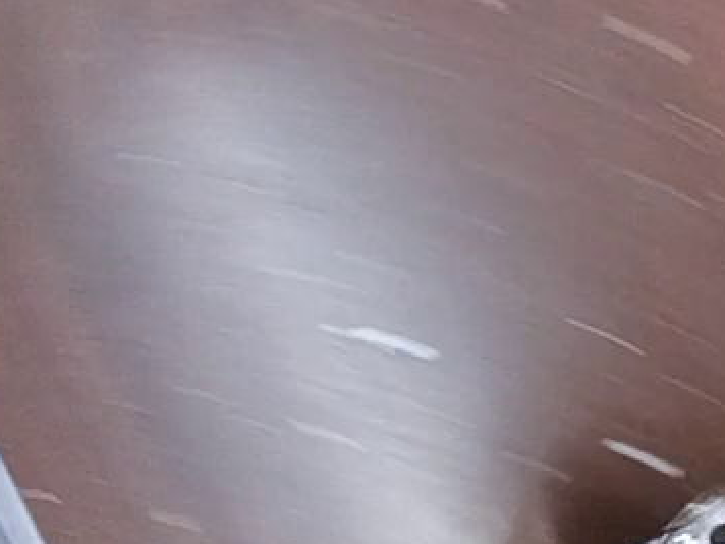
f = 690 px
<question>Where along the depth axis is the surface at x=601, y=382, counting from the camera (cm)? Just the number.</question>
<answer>11.4</answer>
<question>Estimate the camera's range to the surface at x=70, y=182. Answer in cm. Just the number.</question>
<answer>14.9</answer>
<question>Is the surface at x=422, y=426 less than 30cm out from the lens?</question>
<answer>Yes</answer>
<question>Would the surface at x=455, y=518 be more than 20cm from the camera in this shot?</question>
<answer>No</answer>
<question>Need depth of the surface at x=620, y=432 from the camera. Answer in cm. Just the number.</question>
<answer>11.3</answer>
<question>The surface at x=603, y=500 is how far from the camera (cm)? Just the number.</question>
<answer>11.5</answer>
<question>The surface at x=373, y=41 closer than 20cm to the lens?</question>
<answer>Yes</answer>
